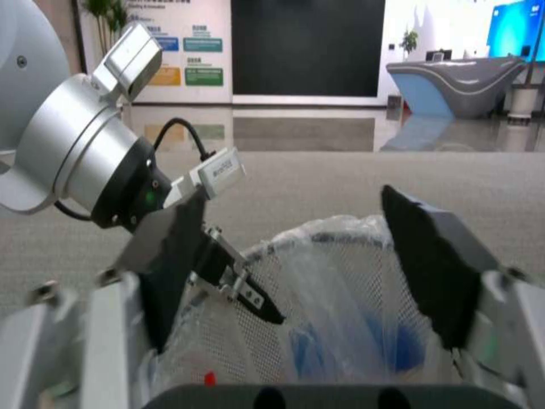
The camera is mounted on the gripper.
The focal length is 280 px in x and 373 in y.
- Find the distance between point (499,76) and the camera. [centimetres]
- 551.9 centimetres
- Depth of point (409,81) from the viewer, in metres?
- 6.446 metres
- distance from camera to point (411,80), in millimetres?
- 6413 millimetres
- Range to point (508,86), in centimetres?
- 567.8 centimetres
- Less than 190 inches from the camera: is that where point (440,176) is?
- yes
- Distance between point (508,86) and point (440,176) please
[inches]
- 210.1 inches
